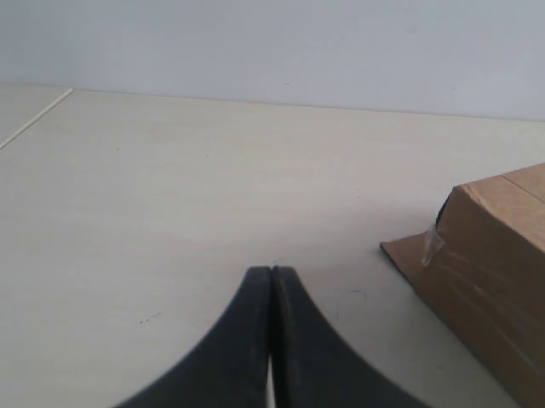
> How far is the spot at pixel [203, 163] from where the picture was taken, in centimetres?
50.2 centimetres
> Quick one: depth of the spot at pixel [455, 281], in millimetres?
303 millimetres
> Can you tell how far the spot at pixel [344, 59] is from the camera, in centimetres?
61.7 centimetres
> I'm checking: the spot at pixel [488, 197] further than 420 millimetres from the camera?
No
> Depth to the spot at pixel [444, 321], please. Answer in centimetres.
32.1 centimetres
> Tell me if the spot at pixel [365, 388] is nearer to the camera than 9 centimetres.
Yes
